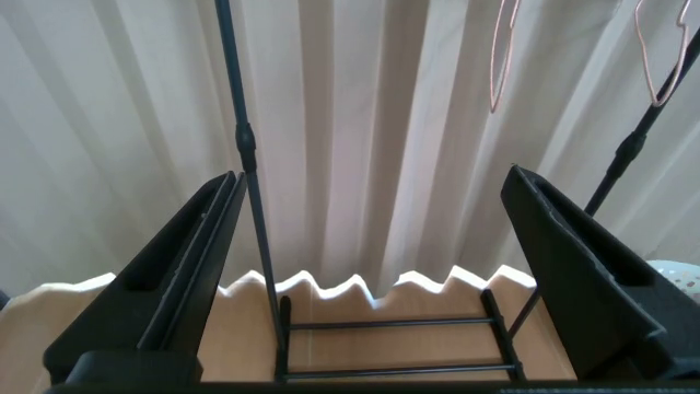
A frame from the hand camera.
camera-to-surface at (349, 116) distance: 88 centimeters
the surface at (456, 174) camera depth: 103 centimeters
more distant: the surface at (611, 181) or the surface at (269, 216): The surface at (269, 216)
distance camera to the surface at (614, 190): 114 centimeters
the surface at (349, 325) camera depth: 125 centimeters
the surface at (354, 243) distance to camera: 122 centimeters
Euclidean the surface at (269, 216)–the surface at (349, 116): 42 centimeters
